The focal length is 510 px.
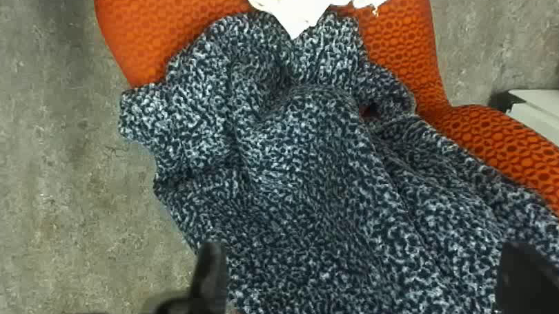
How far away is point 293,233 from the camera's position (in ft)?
2.341

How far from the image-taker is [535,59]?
1.556 m

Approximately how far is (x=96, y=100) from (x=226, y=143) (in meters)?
0.694

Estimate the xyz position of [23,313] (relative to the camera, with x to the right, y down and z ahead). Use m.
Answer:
(-0.805, 0.494, 1.535)

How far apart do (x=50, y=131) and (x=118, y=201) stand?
10.69 inches

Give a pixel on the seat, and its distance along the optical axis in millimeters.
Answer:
(163, 8), 788 millimeters

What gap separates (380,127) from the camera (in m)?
0.787

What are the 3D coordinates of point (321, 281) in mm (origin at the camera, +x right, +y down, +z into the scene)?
(54, 162, 645)

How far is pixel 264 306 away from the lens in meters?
0.617

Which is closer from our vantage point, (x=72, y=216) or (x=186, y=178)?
(x=186, y=178)

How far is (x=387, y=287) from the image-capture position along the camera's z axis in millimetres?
577

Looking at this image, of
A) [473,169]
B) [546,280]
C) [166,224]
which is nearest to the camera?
[546,280]

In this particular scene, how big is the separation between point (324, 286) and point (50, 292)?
3.953 ft

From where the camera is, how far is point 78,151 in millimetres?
1373

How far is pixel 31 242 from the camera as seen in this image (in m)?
1.448

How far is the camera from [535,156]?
654mm

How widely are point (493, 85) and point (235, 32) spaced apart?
1.037 meters

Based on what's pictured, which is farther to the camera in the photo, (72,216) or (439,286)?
(72,216)
